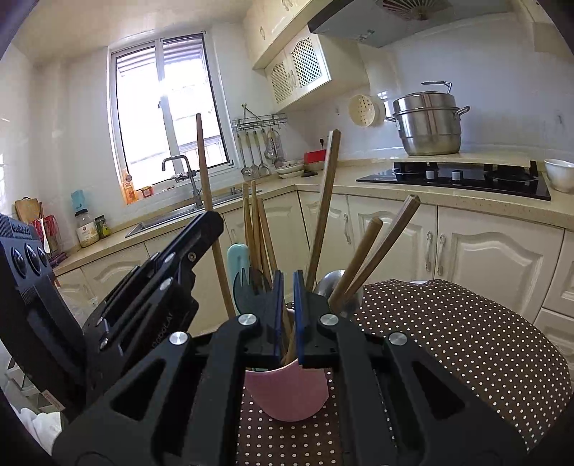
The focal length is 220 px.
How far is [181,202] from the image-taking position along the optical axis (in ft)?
4.748

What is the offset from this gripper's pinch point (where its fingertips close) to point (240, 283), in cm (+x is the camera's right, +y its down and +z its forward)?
(-4.1, 1.5, 4.9)

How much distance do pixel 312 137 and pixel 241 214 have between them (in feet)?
3.541

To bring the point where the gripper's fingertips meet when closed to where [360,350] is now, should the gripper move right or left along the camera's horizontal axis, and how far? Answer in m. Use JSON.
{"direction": "right", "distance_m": 0.022}

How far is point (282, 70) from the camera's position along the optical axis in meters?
1.348

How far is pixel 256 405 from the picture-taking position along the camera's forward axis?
0.185m

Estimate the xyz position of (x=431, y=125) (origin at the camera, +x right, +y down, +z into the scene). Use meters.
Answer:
(0.512, -0.346, 0.621)

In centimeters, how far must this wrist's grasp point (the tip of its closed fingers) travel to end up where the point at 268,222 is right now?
105.5

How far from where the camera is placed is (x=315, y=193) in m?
1.077

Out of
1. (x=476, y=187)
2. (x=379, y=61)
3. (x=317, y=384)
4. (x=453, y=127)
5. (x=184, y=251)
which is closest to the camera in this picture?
(x=184, y=251)

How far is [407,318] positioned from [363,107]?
51.58 inches

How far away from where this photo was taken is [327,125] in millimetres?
1623

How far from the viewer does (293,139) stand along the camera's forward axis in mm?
1754

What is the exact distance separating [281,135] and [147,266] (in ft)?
5.706

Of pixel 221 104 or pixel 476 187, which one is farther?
pixel 221 104

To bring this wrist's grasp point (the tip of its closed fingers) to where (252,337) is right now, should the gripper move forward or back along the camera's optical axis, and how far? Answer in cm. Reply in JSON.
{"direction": "back", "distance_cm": 5.6}

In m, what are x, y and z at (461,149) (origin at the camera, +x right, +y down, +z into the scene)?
(0.820, -0.344, 0.769)

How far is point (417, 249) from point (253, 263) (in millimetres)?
628

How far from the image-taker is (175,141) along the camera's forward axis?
4.703 ft

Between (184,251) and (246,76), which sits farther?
(246,76)

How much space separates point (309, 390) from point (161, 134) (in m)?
1.789

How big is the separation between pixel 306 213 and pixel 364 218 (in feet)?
1.421

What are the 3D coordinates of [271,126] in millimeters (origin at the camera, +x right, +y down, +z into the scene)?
(-134, -759, 1653)

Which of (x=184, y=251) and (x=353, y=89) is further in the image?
(x=353, y=89)

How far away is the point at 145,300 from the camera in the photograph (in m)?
0.082

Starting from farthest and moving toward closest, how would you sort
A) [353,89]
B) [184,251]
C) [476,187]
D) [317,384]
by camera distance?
[353,89] > [476,187] > [317,384] > [184,251]

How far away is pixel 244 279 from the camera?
18.2 centimetres
